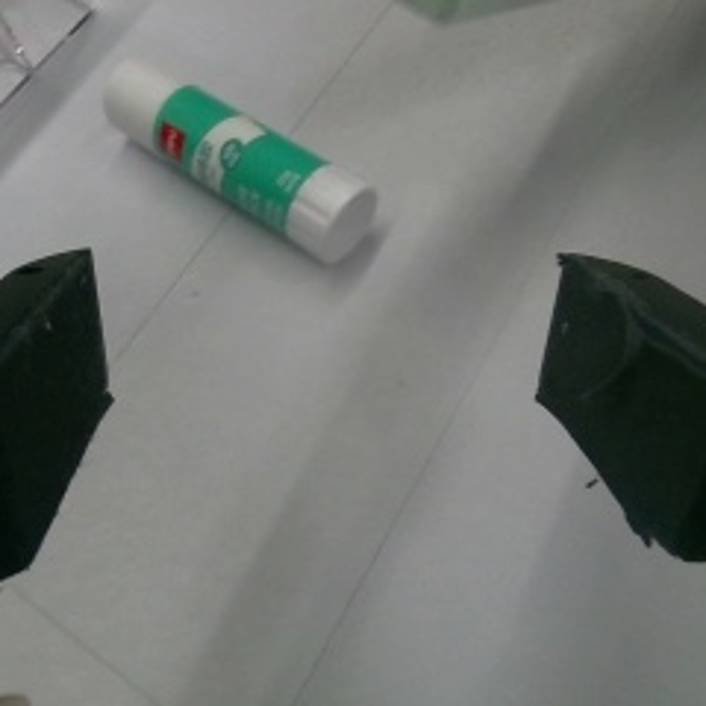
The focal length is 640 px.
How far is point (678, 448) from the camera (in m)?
0.08
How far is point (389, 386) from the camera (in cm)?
17.5
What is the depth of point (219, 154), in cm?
18.9
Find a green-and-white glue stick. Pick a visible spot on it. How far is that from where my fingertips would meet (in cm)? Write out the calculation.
Where the fingertips would meet: at (310, 325), depth ≈ 10.8 cm
Green-and-white glue stick: at (301, 198), depth ≈ 17.7 cm
Ahead = object depth − fingertip depth = 17.7 − 10.8 = 6.9 cm
Right of the fingertips ≈ 0.1 cm
Down from the fingertips ≈ -3.8 cm
Distance = √(ahead² + right² + down²) = √(6.9² + 0.1² + (-3.8)²) = 7.9 cm
